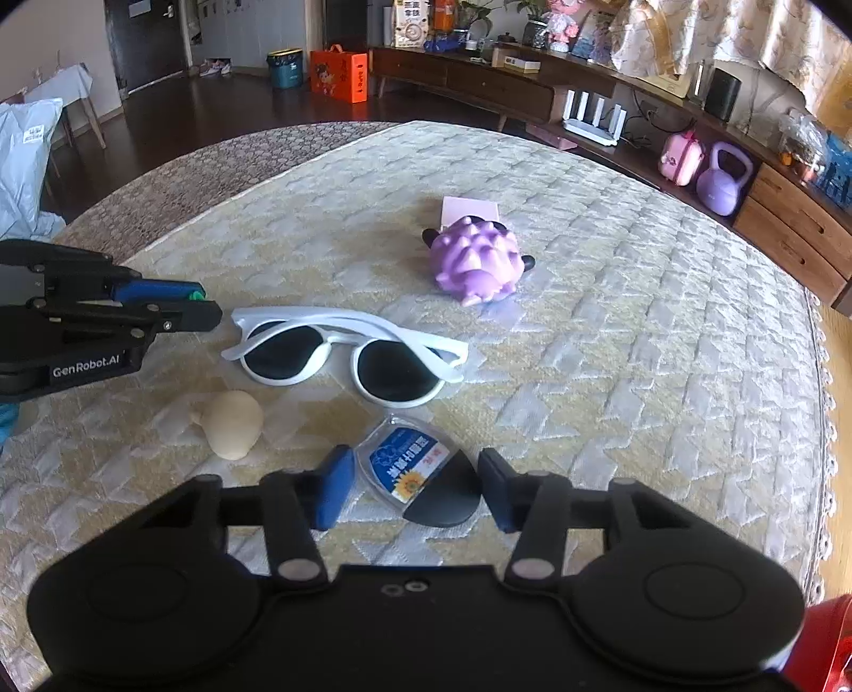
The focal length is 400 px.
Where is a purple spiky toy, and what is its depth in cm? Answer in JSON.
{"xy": [477, 263], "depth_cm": 19.7}
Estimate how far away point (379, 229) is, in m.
0.272
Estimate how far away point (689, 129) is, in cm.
105.9
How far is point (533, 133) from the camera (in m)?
1.585
